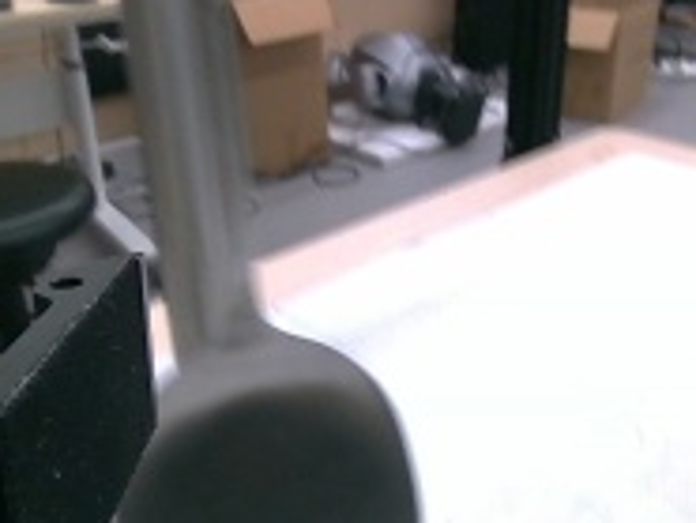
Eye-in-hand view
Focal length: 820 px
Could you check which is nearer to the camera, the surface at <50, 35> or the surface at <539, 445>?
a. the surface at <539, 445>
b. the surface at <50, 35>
a
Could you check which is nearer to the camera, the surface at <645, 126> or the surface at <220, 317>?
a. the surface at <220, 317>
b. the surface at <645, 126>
a
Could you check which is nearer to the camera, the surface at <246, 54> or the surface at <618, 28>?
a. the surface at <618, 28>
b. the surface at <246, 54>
b
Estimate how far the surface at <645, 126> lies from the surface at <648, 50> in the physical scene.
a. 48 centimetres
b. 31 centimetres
b
